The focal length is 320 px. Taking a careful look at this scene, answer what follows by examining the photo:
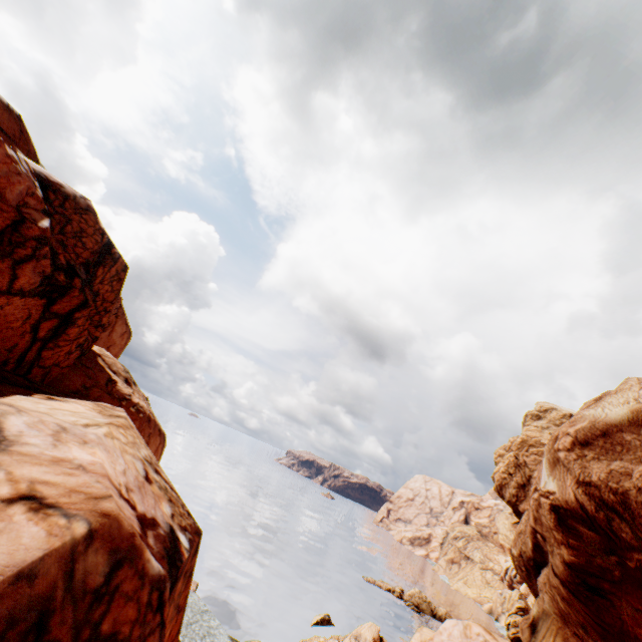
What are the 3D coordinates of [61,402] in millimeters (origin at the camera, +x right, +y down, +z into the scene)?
(-7087, 2234, 8773)

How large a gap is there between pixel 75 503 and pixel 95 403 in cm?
593

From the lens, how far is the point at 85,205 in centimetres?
1506

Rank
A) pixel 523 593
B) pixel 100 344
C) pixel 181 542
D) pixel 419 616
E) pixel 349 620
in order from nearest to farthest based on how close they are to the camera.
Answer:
pixel 181 542, pixel 100 344, pixel 349 620, pixel 419 616, pixel 523 593

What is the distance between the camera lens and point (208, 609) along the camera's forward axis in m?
31.7

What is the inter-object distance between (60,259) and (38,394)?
6563mm

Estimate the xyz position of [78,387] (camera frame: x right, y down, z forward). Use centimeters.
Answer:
(-1232, 339, 1633)

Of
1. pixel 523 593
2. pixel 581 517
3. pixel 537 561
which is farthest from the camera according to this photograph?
pixel 523 593

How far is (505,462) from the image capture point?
53.3m

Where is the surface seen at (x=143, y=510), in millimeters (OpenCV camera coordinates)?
(-3736, 3990, 6773)

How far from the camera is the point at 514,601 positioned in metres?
64.2

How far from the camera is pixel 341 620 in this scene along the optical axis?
4138 centimetres

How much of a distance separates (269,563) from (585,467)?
50928 mm

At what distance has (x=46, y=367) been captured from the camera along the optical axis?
14078 millimetres

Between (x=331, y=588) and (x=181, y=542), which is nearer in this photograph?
(x=181, y=542)

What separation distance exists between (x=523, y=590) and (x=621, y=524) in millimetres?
85158

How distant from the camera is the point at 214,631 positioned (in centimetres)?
2806

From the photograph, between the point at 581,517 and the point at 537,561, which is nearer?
the point at 581,517

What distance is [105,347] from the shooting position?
34.1 m

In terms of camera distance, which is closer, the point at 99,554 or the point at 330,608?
the point at 99,554

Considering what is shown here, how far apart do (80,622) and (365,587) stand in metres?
69.3

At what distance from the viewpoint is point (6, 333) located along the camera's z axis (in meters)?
11.3

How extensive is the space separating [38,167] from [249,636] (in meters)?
40.6
